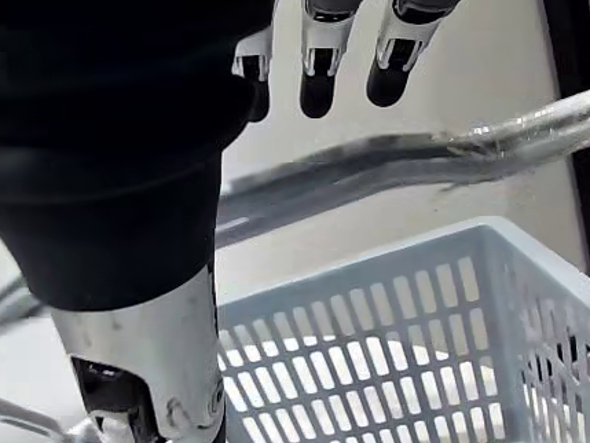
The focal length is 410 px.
[request] Estimate the real-world distance between pixel [237, 427] and pixel [154, 394].
[reply] around 0.264 m
[request] Tell me the distance from the camera to pixel [154, 394].
[reply] around 0.085 m
[request] Checking: how far is pixel [21, 222] from my camera right now?
[reply] around 0.060 m
[request] From the camera's point of view, which is nearer: pixel [377, 420] or pixel [524, 4]?
[reply] pixel [377, 420]
